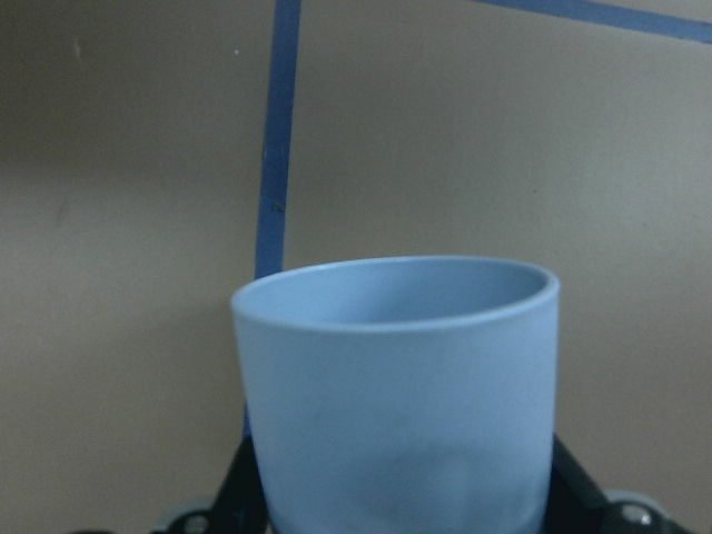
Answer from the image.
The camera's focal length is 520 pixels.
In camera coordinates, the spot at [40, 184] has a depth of 184 mm.
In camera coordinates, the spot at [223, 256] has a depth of 193 mm.
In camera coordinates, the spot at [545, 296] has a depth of 166 mm.
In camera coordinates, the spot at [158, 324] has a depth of 187 mm.
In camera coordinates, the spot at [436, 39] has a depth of 214 mm.
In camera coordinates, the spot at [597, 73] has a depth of 226 mm.
